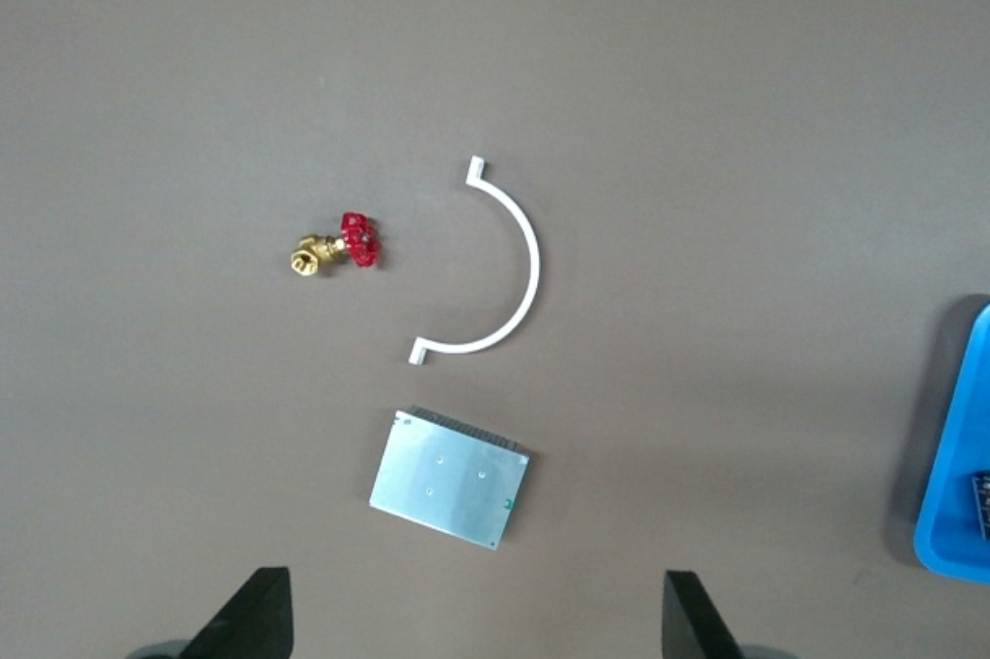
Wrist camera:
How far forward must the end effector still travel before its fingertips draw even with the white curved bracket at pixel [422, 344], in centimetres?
43.5 cm
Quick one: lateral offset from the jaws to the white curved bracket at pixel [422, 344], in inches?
left by 3.1 in
